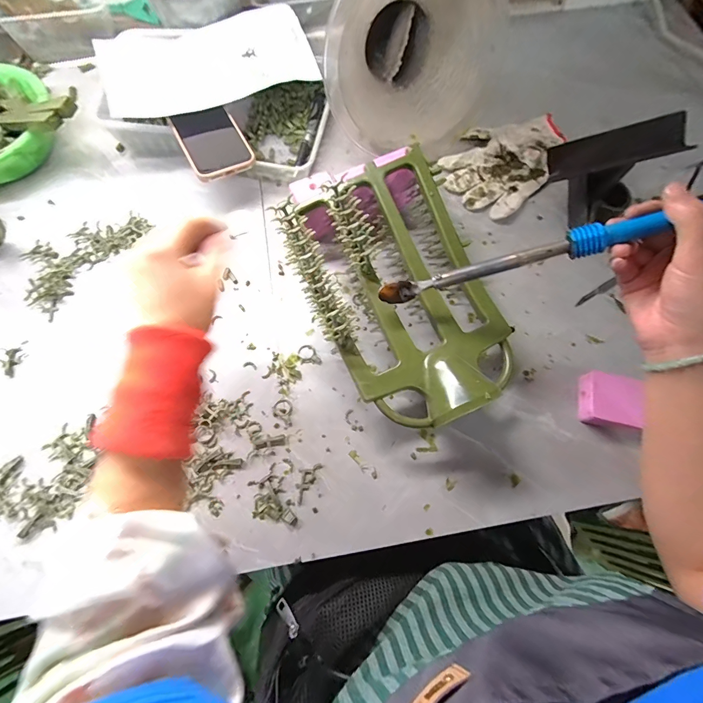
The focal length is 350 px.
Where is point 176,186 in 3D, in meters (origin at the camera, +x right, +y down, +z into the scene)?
(-0.262, -0.247, 0.525)

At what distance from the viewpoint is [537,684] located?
18.0 centimetres

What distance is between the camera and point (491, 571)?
345 millimetres

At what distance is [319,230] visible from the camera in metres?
0.43

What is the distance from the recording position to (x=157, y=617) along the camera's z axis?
0.699 feet

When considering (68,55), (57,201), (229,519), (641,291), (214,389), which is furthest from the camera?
(68,55)

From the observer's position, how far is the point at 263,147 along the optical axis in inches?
21.32

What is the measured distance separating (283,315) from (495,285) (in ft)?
0.90

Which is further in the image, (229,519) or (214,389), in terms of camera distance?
(214,389)

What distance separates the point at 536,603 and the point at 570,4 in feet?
3.27

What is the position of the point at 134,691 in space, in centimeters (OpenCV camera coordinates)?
(-11.4, 17.9, 18.5)

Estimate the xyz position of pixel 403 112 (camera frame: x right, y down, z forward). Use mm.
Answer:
(76, -349, 514)

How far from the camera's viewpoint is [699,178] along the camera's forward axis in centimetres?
54.2

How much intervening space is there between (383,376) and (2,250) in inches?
21.40

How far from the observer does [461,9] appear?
0.43 metres

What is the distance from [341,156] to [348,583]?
574 mm

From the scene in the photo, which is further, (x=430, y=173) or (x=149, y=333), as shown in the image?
(x=430, y=173)

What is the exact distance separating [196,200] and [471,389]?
462 mm

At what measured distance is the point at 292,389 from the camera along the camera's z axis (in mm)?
410

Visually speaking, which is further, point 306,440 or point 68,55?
point 68,55

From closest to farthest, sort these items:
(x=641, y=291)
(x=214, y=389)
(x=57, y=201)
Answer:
(x=641, y=291)
(x=214, y=389)
(x=57, y=201)

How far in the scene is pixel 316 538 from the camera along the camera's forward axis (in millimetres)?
359

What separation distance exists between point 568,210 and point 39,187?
76.1 centimetres
